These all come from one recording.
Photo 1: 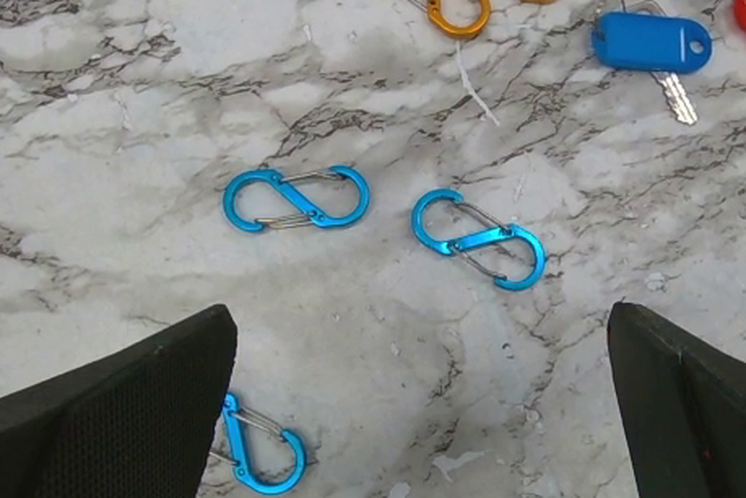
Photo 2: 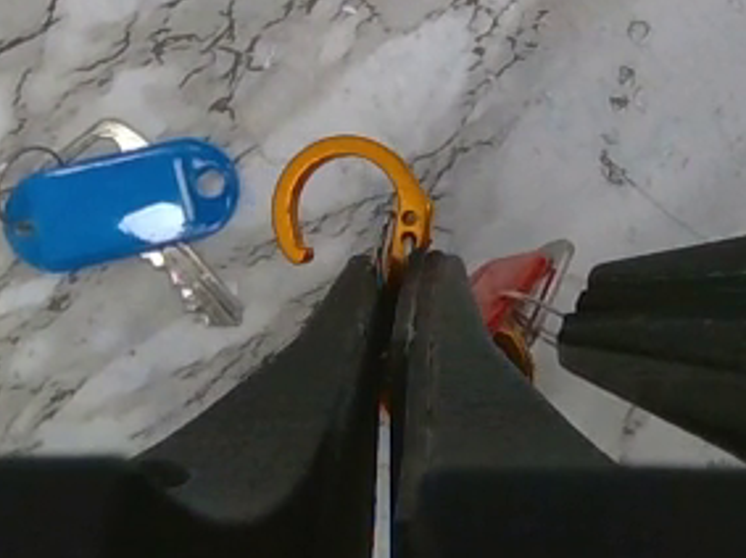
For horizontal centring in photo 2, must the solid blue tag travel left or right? Right
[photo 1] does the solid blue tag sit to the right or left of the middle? Right
